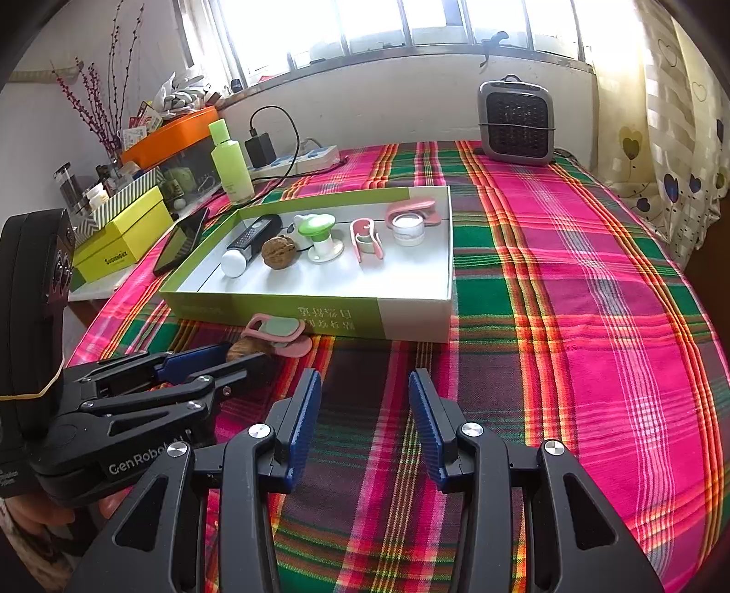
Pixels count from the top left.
1. In this picture, how far from the camera is the surface at <244, 108>? In inches, please.
I'd estimate 22.3 in.
2. Can you tell me whether the surface at <443, 436> or the surface at <536, 290> is closer to the camera?
The surface at <443, 436> is nearer.
3. Camera-wise, the surface at <348, 129> or the surface at <496, 296>, which is closer?
The surface at <496, 296>, I think.
4. Let me know the depth of the surface at <428, 279>. In inches, please.
7.8 in or so.
5. Work out how far the surface at <198, 100> is from the camera's viewpoint. In inches, please.
Depth: 18.5 in.
6. Not the pixel distance, the real one: how far is the surface at <244, 108> from the surface at <536, 290>? In inches, please.
About 29.9 in.
